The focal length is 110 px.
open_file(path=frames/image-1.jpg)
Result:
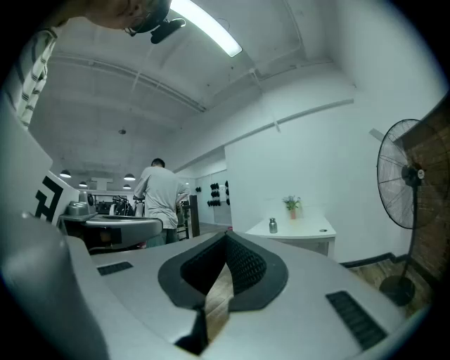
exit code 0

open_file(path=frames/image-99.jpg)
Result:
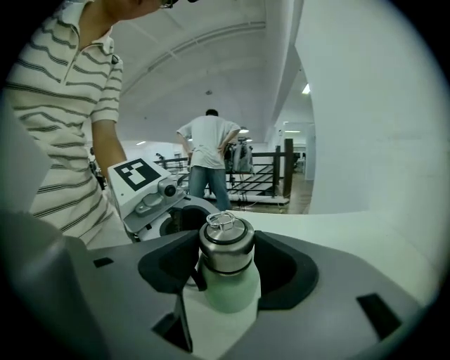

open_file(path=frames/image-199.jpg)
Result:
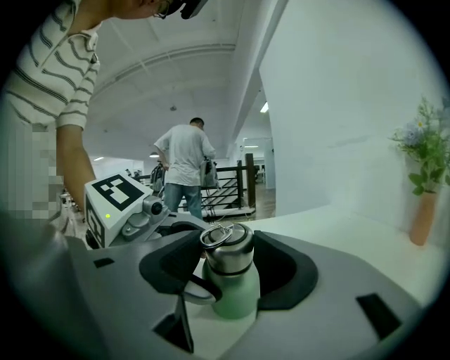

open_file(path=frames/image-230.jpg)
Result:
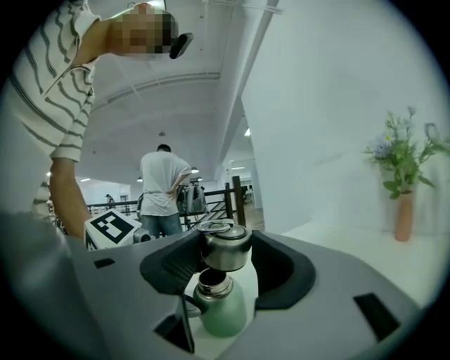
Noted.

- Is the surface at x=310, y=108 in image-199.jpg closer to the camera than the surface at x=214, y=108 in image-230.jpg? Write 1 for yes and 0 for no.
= 1
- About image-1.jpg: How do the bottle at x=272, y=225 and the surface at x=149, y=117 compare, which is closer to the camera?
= bottle at x=272, y=225
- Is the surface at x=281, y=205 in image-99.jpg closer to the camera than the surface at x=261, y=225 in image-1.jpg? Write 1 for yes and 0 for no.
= 0
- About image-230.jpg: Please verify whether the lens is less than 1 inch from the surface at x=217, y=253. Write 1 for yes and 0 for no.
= 0
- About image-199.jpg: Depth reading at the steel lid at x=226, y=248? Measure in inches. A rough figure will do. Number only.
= 3
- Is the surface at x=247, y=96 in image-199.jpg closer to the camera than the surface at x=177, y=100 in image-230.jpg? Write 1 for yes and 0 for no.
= 1
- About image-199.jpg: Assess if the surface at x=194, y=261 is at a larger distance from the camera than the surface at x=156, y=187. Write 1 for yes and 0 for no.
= 0
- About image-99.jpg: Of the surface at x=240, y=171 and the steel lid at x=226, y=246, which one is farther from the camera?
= surface at x=240, y=171
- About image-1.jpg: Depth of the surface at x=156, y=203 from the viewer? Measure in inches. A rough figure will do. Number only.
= 41
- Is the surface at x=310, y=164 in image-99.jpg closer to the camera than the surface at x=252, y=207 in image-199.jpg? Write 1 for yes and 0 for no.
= 0
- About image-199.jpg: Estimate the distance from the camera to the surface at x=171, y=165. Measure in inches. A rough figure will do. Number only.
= 42
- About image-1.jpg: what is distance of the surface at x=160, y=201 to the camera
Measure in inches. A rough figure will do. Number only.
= 42
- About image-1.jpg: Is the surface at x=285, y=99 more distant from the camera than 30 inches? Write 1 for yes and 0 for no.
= 1
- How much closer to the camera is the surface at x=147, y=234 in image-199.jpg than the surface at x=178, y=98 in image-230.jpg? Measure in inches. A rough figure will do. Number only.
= 87
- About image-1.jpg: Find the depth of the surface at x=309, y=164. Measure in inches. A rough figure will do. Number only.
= 45
